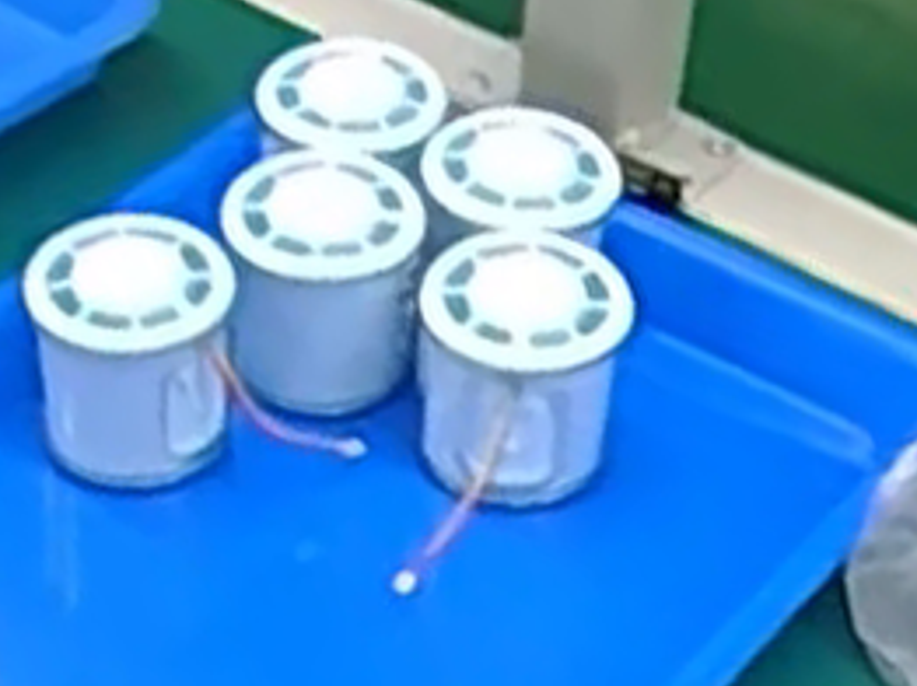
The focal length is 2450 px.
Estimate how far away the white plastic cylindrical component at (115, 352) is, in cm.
69.9
